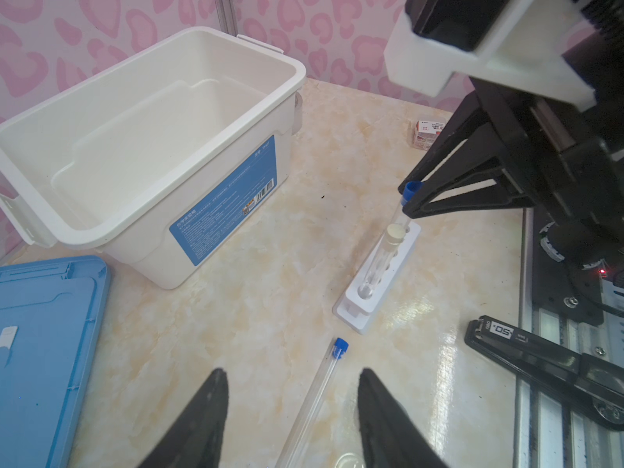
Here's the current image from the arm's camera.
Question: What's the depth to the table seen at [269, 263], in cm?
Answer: 38.5

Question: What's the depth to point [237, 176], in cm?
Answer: 33.2

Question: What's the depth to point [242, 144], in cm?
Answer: 30.7

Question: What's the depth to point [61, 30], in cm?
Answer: 37.8

